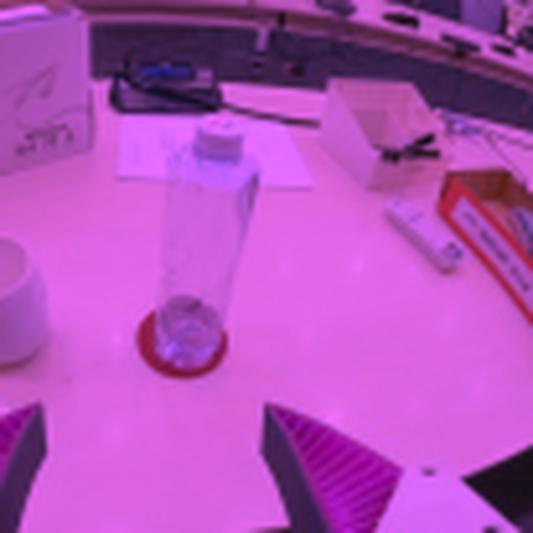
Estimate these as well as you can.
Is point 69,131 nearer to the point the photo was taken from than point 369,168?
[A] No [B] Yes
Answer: [B] Yes
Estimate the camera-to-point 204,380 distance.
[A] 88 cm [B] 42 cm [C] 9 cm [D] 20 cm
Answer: [B] 42 cm
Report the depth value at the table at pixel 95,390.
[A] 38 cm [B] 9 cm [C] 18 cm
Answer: [A] 38 cm
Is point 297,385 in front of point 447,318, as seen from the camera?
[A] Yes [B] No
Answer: [A] Yes
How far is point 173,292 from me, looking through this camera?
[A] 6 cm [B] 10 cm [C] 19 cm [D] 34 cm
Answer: [D] 34 cm
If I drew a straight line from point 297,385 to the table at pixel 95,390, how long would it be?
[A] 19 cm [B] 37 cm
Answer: [A] 19 cm
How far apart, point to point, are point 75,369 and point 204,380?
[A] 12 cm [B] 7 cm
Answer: [A] 12 cm
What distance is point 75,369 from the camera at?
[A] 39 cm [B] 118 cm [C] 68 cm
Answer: [A] 39 cm
